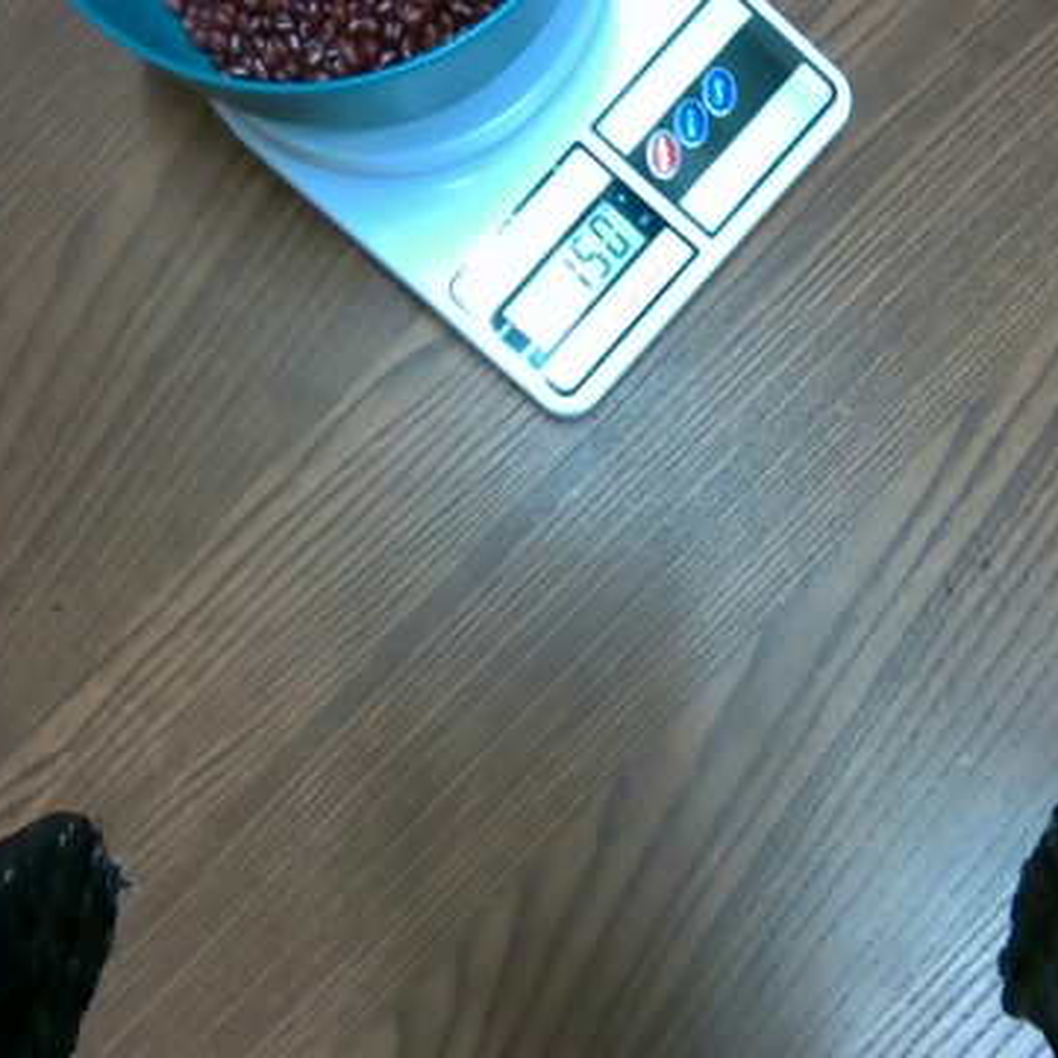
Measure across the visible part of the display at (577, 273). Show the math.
True size ≈ 5.3 cm
Opposite edges: (523, 334), (627, 217)
Size in pixels = √((627 - 523)² + (334 - 217)²) = 157 px
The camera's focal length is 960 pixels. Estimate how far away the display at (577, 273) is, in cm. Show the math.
Distance from the camera = focal length × true size / size in pixels = 960 × 5.3 / 157 = 32.4 cm
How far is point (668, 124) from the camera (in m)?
0.321
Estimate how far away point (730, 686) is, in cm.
33.1
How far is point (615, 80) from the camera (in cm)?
32.0
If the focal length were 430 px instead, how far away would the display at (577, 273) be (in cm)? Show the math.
Distance from the camera = focal length × true size / size in pixels = 430 × 5.3 / 157 = 14.5 cm
